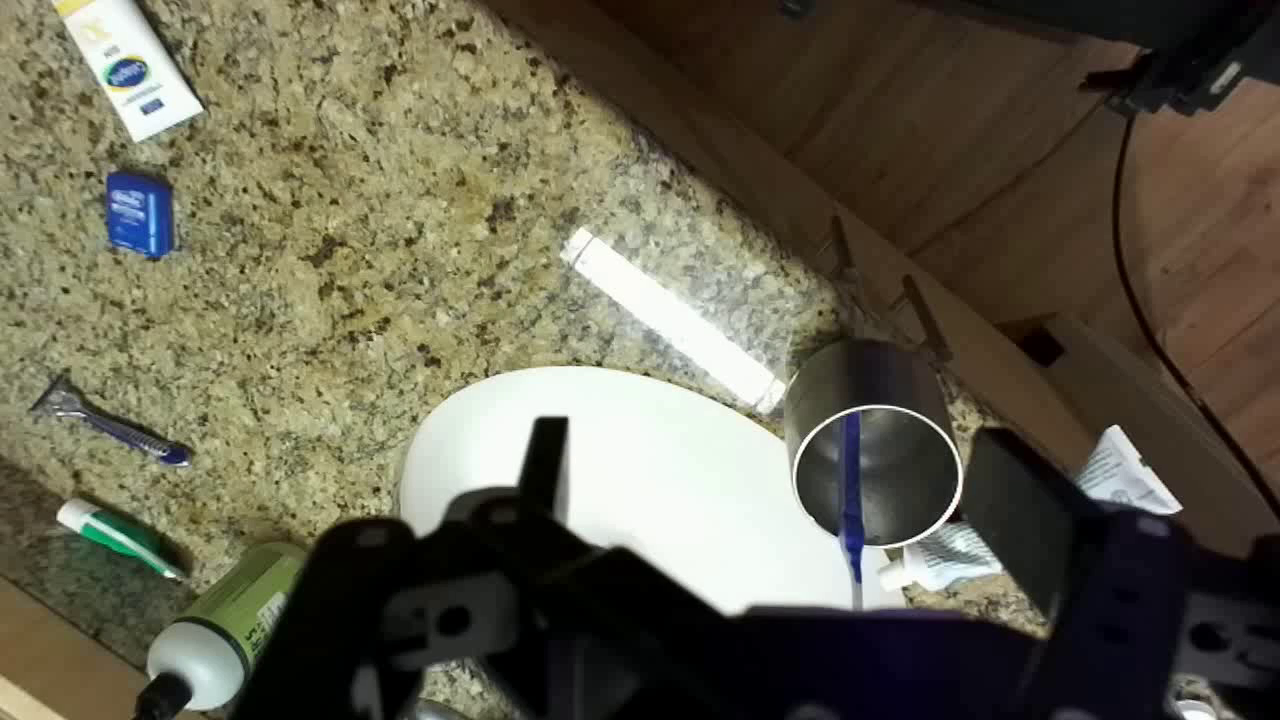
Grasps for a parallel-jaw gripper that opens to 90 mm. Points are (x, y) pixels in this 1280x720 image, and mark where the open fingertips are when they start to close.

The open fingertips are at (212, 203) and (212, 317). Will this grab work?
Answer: No

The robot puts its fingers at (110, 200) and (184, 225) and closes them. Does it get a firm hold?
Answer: Yes

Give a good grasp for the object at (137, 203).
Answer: [[141, 147], [148, 271]]

